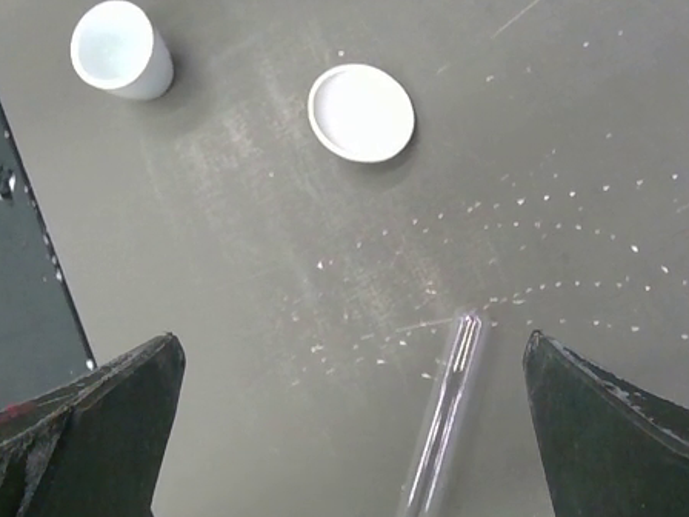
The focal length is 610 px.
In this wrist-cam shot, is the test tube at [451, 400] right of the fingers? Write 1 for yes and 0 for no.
1
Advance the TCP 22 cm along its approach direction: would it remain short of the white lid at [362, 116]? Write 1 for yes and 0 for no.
0
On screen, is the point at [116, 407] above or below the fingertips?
Below.
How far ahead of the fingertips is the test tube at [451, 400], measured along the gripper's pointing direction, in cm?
5.4 cm.
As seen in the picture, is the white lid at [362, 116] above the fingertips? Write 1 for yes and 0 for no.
1.
